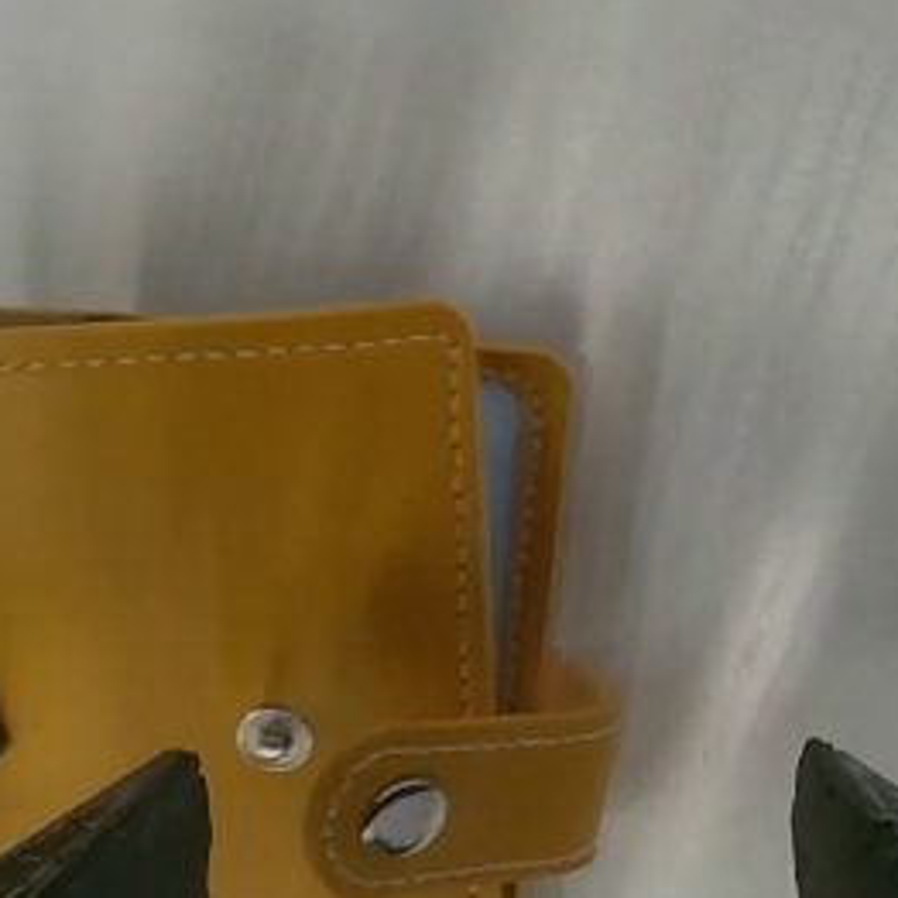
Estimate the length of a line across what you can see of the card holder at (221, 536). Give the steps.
Physical span ≈ 7.3 cm
Edge pixels: (0, 707), (599, 675)
Span in the image = sqrt((599 - 0)^2 + (707 - 675)^2) = 600 px
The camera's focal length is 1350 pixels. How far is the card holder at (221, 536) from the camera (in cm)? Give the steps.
Depth = focal length * physical span / span in the image = 1350 * 7.3 / 600 = 16.4 cm
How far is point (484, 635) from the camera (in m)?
0.157
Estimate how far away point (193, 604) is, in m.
0.154
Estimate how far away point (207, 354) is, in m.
0.141
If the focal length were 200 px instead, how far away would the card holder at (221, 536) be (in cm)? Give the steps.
Depth = focal length * physical span / span in the image = 200 * 7.3 / 600 = 2.4 cm
